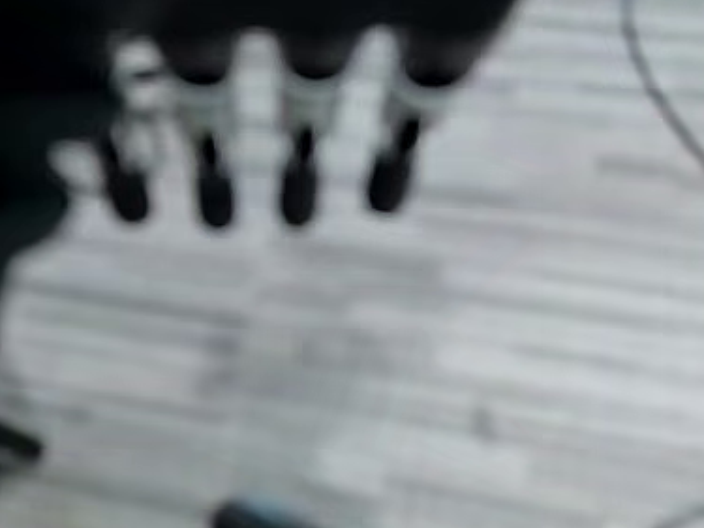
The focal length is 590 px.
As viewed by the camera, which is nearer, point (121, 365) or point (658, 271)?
point (121, 365)

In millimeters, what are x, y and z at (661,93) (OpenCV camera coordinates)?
(400, -219, 872)

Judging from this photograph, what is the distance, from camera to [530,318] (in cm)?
69.7

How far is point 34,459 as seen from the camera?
1.906 ft

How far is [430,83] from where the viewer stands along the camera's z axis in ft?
0.431

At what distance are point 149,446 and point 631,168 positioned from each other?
2.203 feet

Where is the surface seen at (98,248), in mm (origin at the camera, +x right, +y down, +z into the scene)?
(-320, -20, 720)

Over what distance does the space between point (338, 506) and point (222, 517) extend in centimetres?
11.9

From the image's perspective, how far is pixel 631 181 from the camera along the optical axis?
0.798 metres

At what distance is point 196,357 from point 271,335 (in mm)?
90

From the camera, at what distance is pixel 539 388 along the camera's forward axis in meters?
0.658

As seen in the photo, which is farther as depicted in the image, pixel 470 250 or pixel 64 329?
pixel 470 250

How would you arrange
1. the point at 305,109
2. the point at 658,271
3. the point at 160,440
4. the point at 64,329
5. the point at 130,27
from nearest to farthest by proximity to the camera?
the point at 130,27
the point at 305,109
the point at 160,440
the point at 64,329
the point at 658,271

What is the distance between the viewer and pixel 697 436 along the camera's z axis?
2.112 feet

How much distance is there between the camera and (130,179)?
15.6cm

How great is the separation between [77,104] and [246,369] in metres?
0.567

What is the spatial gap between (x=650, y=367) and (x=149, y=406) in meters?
0.545

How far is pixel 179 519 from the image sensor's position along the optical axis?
0.566 metres

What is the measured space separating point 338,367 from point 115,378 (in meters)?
0.255

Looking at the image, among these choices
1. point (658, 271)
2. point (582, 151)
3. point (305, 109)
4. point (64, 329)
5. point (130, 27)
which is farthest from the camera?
point (582, 151)

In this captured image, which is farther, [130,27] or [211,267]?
[211,267]

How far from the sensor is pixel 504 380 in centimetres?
65.9

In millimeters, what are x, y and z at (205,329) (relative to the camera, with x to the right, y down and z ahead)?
(-171, 76, 671)
